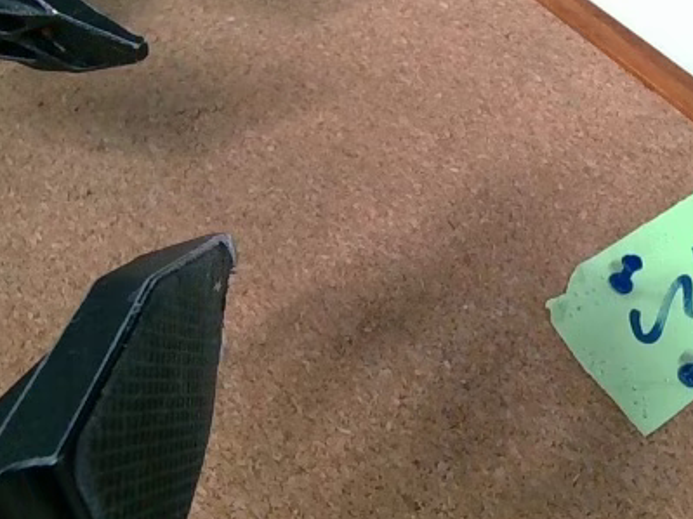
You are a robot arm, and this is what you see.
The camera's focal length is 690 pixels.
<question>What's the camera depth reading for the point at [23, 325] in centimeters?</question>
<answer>The depth is 20.3 centimetres.</answer>
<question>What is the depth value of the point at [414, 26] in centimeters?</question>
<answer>Close to 28.1 centimetres.</answer>
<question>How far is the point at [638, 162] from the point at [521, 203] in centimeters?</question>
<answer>Roughly 4.9 centimetres in a straight line.</answer>
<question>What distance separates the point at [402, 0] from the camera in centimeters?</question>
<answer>The depth is 29.2 centimetres.</answer>
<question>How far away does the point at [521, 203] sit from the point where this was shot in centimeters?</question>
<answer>Estimated at 22.5 centimetres.</answer>
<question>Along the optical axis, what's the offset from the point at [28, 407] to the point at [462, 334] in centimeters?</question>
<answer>By about 13.3 centimetres.</answer>
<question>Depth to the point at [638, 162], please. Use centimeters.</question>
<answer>Maybe 23.5 centimetres.</answer>
